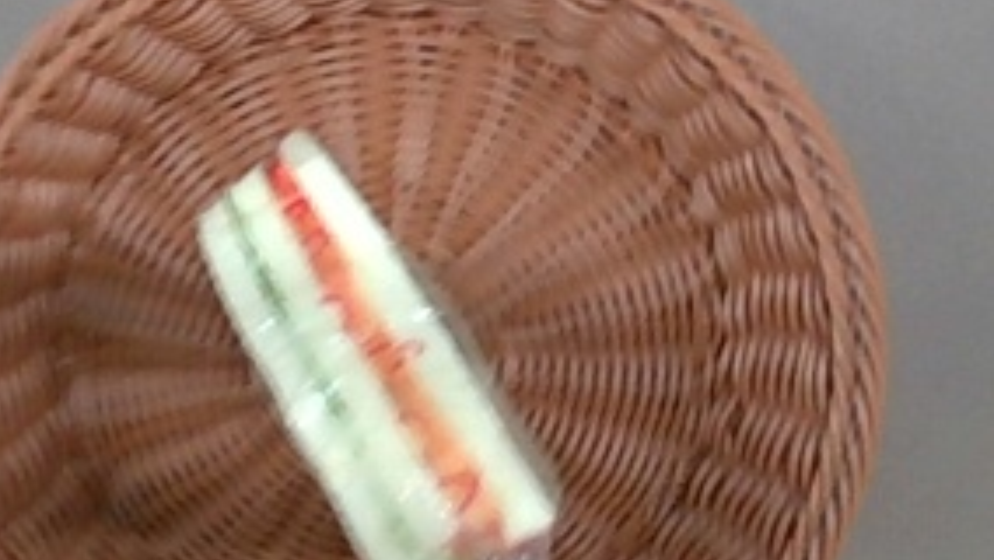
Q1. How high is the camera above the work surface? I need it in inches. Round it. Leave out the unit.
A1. 18

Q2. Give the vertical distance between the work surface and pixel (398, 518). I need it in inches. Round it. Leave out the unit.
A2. 5

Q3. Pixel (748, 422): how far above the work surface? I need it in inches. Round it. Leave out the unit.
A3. 1

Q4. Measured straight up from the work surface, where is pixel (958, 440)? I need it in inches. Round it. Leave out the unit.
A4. 0

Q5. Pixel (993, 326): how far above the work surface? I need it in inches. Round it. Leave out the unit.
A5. 0

